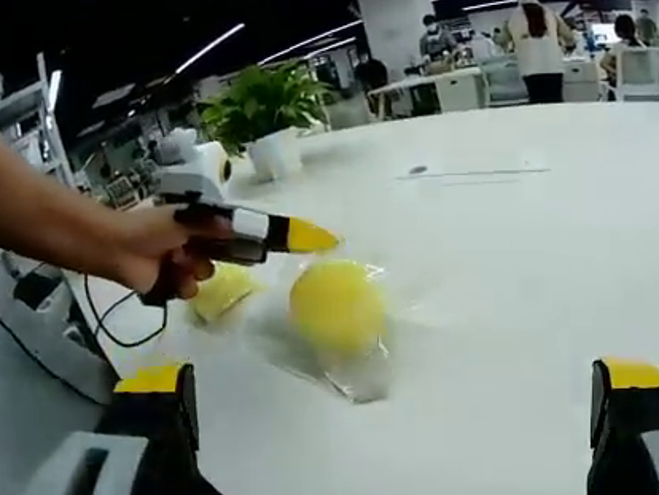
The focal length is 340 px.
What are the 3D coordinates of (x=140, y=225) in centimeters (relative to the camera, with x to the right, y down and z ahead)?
(-16.8, -1.6, 26.2)

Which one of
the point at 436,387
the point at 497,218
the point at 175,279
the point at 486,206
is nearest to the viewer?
the point at 436,387

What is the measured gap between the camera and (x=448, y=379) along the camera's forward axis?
0.223m

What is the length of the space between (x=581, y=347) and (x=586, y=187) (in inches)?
11.93

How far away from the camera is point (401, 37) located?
4493 mm

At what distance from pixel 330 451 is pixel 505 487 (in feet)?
0.388

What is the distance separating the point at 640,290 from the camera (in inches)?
7.70

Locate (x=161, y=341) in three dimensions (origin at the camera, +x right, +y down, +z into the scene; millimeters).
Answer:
(-227, 125, 396)

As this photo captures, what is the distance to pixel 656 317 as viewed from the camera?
0.166m

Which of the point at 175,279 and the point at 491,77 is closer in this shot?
the point at 175,279

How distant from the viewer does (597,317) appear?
0.661 ft

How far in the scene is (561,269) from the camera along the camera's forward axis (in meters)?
0.265

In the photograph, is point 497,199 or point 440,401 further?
point 497,199

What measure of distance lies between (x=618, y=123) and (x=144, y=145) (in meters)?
6.574

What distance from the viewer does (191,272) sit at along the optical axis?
0.308 meters

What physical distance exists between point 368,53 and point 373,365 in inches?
229.95

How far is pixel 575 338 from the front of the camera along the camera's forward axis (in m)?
0.198

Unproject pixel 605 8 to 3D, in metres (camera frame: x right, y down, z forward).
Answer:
(2.337, -2.130, 1.613)

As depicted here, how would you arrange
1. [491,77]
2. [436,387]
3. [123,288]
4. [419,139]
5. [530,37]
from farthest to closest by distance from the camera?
[491,77] > [530,37] > [419,139] > [123,288] > [436,387]

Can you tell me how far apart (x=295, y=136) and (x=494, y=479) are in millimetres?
902

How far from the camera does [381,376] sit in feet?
0.819

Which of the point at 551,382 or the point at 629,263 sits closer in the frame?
the point at 551,382

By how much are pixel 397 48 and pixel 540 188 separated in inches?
208.38
